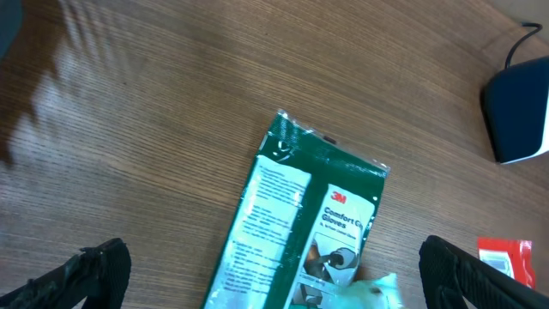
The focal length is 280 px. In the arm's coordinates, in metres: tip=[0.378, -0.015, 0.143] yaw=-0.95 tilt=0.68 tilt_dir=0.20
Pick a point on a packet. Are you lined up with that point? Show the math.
Packet: at (311, 196)
Where the gripper would land if lowered vertically: (216, 220)
Gap right in the image ≈ 0.083 m
Gap up in the image ≈ 0.022 m
Image right, in the arm's axes = (cos(yaw), sin(yaw)) = (cos(-0.95), sin(-0.95)) = (0.582, -0.813)
Image up, in the arm's axes = (-sin(yaw), cos(yaw)) = (0.813, 0.582)
Move = gap right × image right + gap up × image up = 0.083 × (0.582, -0.813) + 0.022 × (0.813, 0.582) = (0.066, -0.055) m
Target = tip + move = (0.378, -0.015) + (0.066, -0.055) = (0.444, -0.070) m
Distance to move = √(0.066² + (-0.055)²) = 0.086 m
Lined up (within 0.02 m)? 0.086 ≥ 0.02, so no
